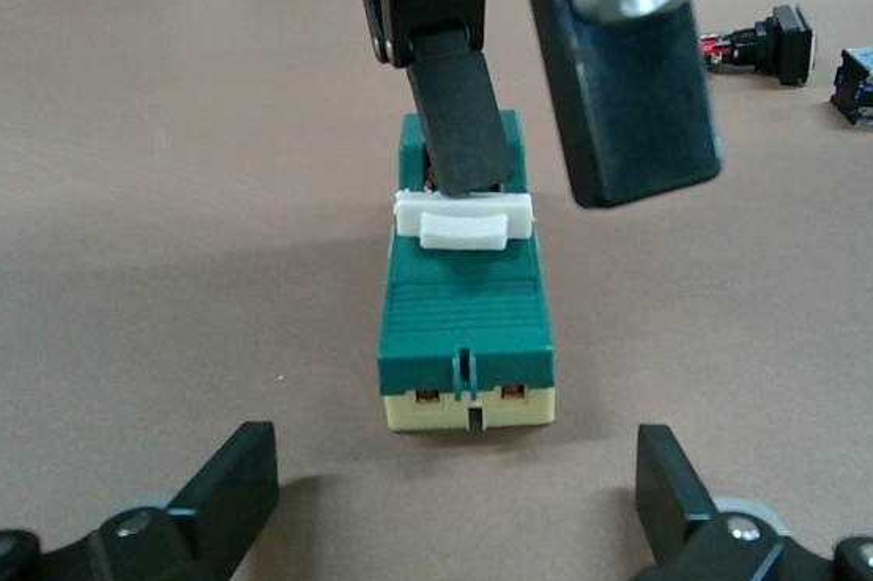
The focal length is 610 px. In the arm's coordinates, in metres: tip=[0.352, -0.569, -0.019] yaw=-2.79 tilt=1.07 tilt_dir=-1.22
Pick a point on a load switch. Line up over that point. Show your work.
Load switch: pixel (465, 303)
Spot straight below the gripper: (455, 461)
Error right in the picture ≈ 0.005 m
Error up in the picture ≈ 0.019 m
Picture right, in the arm's axes = (cos(yaw), sin(yaw)) = (cos(-2.79), sin(-2.79)) = (-0.939, -0.344)
Picture up, in the arm's axes = (-sin(yaw), cos(yaw)) = (0.344, -0.939)
Move = error right × picture right + error up × picture up = 0.005 × (-0.939, -0.344) + 0.019 × (0.344, -0.939) = (0.002, -0.020) m
Goal = tip + move = (0.352, -0.569) + (0.002, -0.020) = (0.354, -0.589) m
Length of the move = √(0.002² + (-0.020)²) = 0.02010 m
Lined up to begin with (within 0.02 m)? 0.02010 ≥ 0.02, so no
